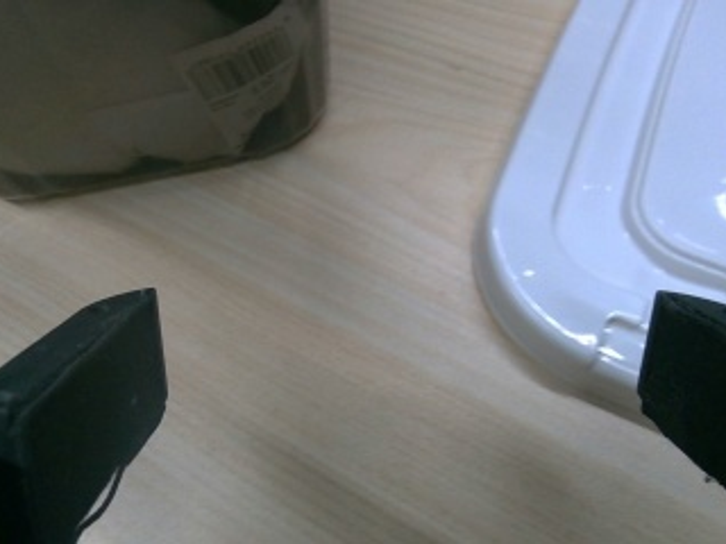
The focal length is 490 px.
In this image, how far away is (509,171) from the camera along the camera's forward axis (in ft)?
0.478

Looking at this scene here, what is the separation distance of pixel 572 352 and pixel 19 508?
11.3cm

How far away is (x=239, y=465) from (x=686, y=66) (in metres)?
0.198

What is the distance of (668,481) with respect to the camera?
11.5cm

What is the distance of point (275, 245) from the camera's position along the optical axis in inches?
5.95

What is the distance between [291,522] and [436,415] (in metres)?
0.043

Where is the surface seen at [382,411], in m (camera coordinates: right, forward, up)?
(0.005, 0.126, -0.036)

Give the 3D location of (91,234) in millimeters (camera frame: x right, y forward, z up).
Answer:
(-88, 157, 12)

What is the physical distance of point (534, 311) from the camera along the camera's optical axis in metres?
0.126

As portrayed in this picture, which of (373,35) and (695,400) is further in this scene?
(373,35)

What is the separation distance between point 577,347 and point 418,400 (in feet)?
0.135

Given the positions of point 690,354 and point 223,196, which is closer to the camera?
point 690,354

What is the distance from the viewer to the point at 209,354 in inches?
5.34

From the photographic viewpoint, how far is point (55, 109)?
13.0cm

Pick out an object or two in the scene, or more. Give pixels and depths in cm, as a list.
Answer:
- bin [105,103]: 13.1 cm

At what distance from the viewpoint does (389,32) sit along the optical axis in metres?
0.195

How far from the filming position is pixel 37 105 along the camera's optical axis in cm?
12.7

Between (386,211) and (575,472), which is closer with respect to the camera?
(575,472)
